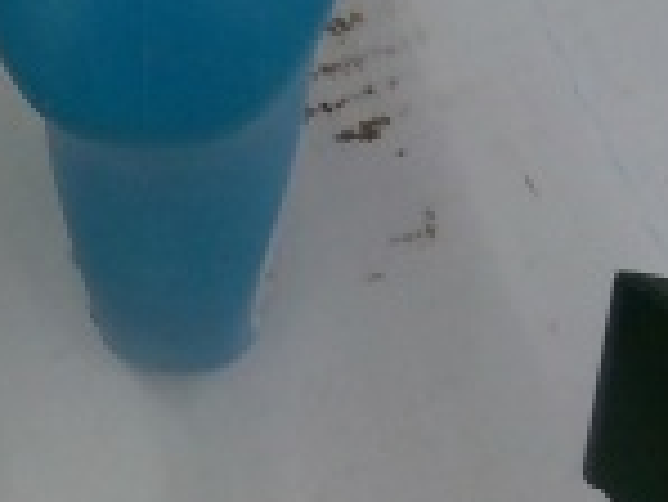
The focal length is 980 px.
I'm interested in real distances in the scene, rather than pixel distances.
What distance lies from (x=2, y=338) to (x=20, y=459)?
0.107ft

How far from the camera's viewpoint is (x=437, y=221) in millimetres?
275

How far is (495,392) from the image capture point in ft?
0.857

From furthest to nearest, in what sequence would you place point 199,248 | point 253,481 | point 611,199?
point 611,199
point 253,481
point 199,248

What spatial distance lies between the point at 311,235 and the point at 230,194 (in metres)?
0.118

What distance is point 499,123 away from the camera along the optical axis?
0.944 feet

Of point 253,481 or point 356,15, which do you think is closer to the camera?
point 253,481

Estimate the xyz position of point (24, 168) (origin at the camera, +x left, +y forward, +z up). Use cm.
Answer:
(8.7, 26.5, 2.4)

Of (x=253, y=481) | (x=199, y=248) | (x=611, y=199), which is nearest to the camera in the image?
(x=199, y=248)

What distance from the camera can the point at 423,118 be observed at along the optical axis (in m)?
0.286

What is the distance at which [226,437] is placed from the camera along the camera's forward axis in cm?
24.8

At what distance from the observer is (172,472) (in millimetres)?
243

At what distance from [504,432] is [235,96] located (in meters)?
0.162

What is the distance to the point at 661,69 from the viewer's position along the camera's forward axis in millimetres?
300

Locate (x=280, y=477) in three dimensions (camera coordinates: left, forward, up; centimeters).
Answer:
(1.4, 24.6, -5.7)

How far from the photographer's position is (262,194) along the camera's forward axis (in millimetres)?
162

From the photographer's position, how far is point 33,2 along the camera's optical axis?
0.111 m

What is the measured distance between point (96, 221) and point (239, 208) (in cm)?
2.4

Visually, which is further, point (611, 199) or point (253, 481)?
point (611, 199)

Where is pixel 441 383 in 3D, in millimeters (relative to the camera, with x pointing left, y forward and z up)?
(-26, 260, -34)

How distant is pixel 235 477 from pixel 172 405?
2.4cm

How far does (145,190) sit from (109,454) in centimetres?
12.2

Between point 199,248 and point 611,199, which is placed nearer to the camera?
point 199,248
